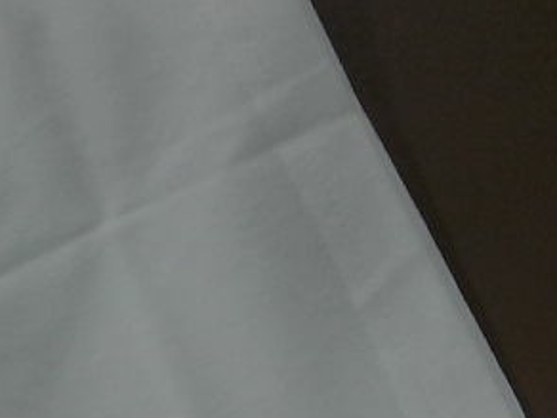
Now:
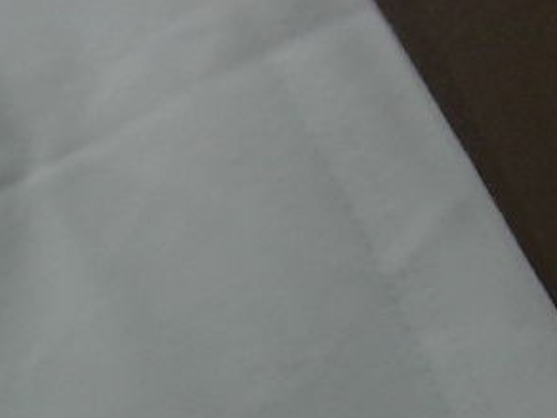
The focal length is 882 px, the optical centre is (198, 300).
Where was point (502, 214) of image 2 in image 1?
[442, 268]
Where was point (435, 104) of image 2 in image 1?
[398, 185]
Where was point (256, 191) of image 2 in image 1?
[263, 245]
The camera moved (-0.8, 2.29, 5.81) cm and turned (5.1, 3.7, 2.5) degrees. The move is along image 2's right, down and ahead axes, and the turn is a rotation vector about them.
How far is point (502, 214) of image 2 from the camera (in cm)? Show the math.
Same point in image 1: (442, 268)
Lens distortion: small
With the camera's turn undone = (442, 268) rotated by (-5.1, -3.7, -2.5) degrees = (382, 337)
Shift in y = 337 - 214 = 123 px
Pixels from centre = 337 - 300 = 37 px
Depth = (focal length * move down - pixels from centre * move ahead) / shift = (882 * 2.29 - 37 * 5.81) / 123 = (2019.78 - 214.97) / 123 = 1804.81 / 123 = 14.7 cm
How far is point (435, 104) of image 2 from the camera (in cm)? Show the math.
Same point in image 1: (398, 185)
Lens distortion: small
With the camera's turn undone = (398, 185) rotated by (-5.1, -3.7, -2.5) degrees = (334, 258)
Shift in y = 258 - 104 = 154 px
Pixels from centre = 258 - 300 = -42 px
Depth = (focal length * move down - pixels from centre * move ahead) / shift = (882 * 2.29 - (-42) * 5.81) / 154 = (2019.78 - (-244.02)) / 154 = 2263.8 / 154 = 14.7 cm
